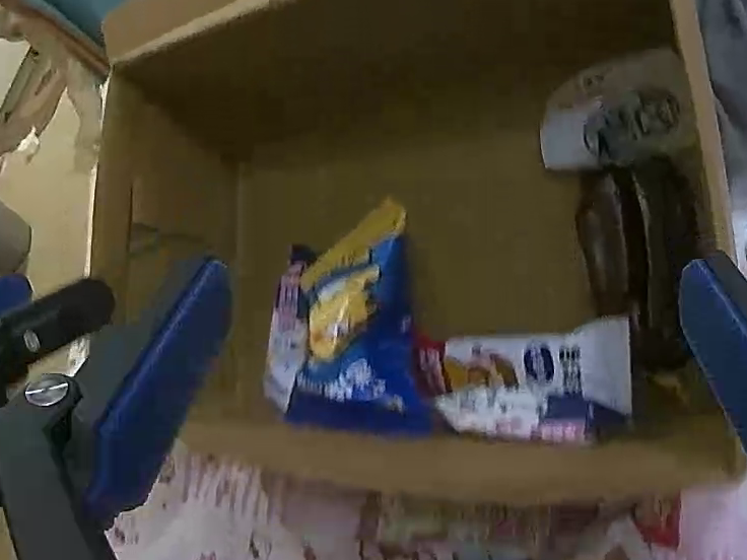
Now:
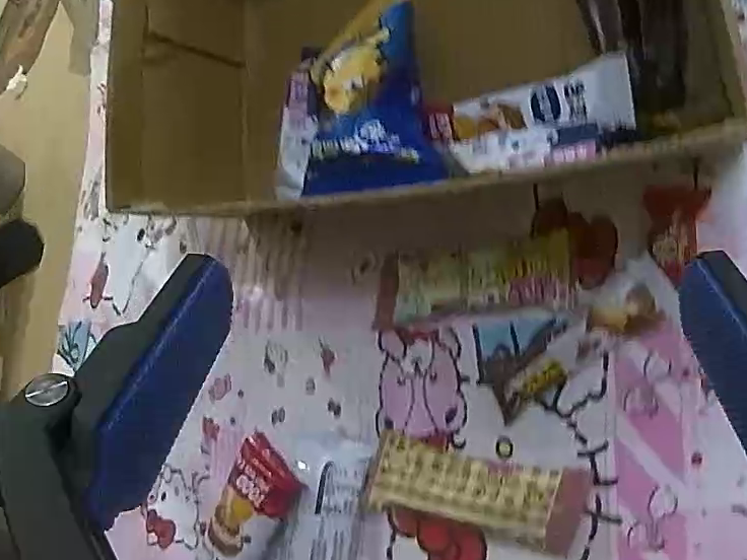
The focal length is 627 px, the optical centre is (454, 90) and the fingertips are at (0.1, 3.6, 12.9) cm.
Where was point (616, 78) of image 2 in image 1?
[615, 345]
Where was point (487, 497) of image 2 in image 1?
out of view
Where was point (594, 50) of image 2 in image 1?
[595, 307]
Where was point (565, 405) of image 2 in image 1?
out of view
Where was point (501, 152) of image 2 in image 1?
[489, 413]
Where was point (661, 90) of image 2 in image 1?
[666, 344]
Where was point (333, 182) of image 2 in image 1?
[318, 414]
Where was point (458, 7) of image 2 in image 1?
[458, 232]
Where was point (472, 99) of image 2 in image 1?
[465, 341]
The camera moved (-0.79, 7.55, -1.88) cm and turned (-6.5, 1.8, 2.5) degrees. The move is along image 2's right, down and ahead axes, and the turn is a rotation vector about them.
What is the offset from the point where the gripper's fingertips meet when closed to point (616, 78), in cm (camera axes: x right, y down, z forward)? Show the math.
Match in image 1: (615, 345)
Lens distortion: too large to triangulate
Depth ~ 25.5 cm
Right of the camera = (x - centre x) * depth / focal length = (616 - 454) * 25.5 / 627 = 6.6 cm
Down from the camera = (y - centre y) * depth / focal length = (78 - 90) * 25.5 / 627 = -0.5 cm
From the fingertips = (right, down, depth) - fingertips = (6.6, -0.5, 25.5) - (0.1, 3.6, 12.9) = (6.5, -4.1, 12.6) cm
Between the fingers? no
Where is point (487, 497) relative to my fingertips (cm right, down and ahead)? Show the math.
Match in image 1: out of view, so can't triangulate
Depth ~ 20.8 cm
Right of the camera ~ 1.3 cm
Down from the camera ~ 16.0 cm
From the fingertips = (right, down, depth) - fingertips = (1.3, 16.0, 20.8) - (0.1, 3.6, 12.9) = (1.2, 12.4, 7.9) cm
Between the fingers? no
